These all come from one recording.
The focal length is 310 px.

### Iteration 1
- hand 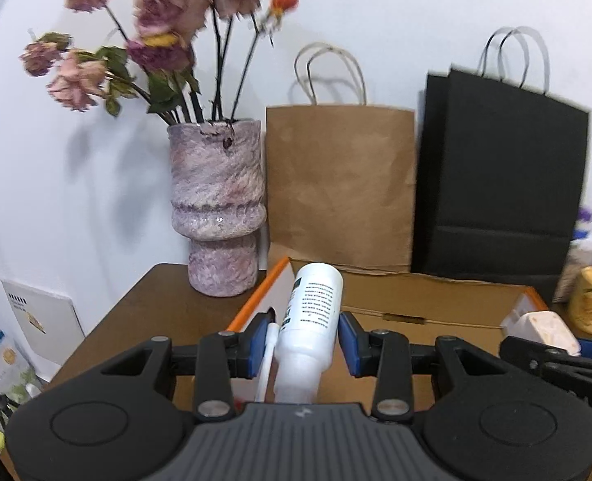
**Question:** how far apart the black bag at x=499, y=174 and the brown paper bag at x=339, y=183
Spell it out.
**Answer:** Twenty-one centimetres.


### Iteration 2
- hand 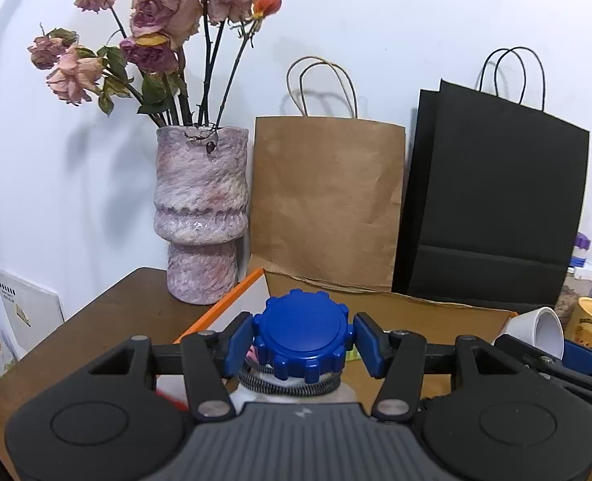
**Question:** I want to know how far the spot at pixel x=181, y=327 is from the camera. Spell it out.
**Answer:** Thirty-six centimetres.

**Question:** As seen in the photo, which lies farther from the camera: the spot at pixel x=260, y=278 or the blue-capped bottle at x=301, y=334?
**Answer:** The spot at pixel x=260, y=278.

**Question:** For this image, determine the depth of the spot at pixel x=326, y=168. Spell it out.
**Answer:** Thirty-eight centimetres.


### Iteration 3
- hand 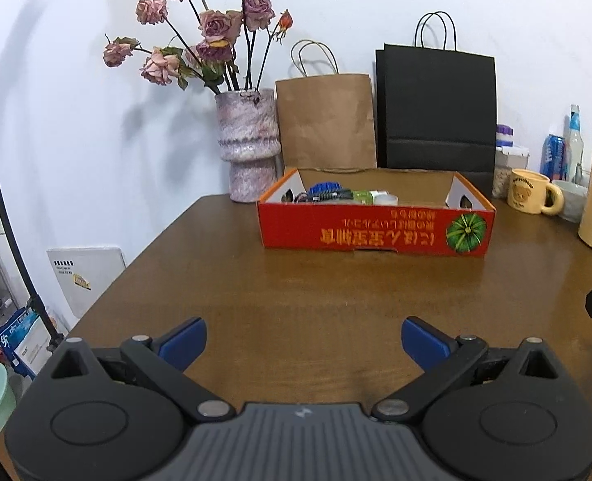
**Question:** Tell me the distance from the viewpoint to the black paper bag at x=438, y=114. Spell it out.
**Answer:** Fifty-three centimetres.

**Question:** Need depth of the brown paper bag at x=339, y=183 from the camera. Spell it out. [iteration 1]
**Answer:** Forty centimetres.

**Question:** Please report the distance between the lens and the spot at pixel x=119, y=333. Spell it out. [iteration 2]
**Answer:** Thirty-two centimetres.

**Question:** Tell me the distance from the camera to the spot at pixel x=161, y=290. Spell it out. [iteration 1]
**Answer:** Forty-four centimetres.

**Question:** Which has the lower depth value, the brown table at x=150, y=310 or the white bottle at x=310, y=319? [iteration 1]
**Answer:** The white bottle.

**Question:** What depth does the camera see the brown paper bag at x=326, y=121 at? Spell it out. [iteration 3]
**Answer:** Sixty-one centimetres.

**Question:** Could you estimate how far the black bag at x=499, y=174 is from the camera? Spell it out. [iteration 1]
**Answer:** Thirty-two centimetres.

